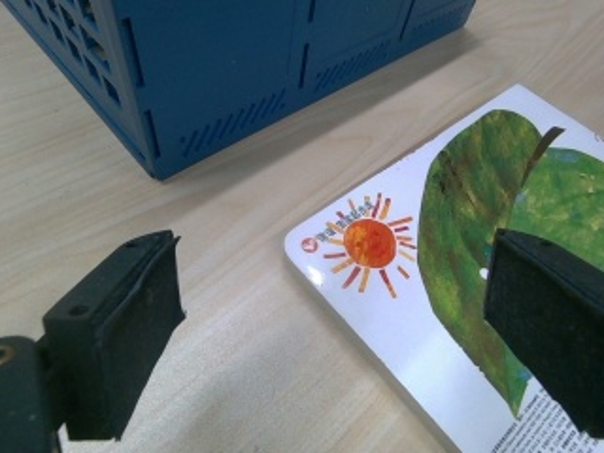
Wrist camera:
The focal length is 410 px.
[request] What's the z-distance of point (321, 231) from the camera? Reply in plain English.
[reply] Point (321, 231) is at a depth of 171 mm.
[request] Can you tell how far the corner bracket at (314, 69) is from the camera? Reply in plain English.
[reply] I can't answer that: there isn't a corner bracket in the photo.
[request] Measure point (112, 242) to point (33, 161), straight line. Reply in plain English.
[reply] The straight-line distance between point (112, 242) and point (33, 161) is 61 mm.
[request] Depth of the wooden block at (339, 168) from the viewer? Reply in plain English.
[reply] I don't see the wooden block anywhere in the frame.
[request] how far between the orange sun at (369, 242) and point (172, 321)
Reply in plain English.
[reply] The segment joining the orange sun at (369, 242) and point (172, 321) has a length of 98 mm.
